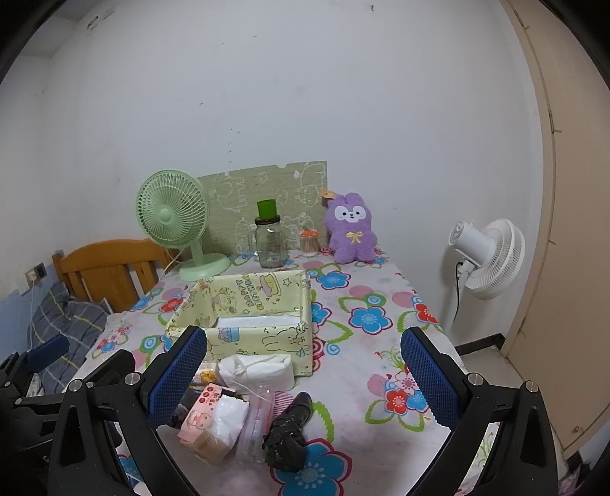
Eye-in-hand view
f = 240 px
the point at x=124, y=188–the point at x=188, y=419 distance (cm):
87.8
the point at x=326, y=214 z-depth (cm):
69.5
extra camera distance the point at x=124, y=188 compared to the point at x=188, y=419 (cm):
48.2
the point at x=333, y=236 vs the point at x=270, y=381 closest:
point at x=270, y=381
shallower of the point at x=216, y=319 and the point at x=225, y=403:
point at x=225, y=403
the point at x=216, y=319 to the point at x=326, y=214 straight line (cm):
43.9
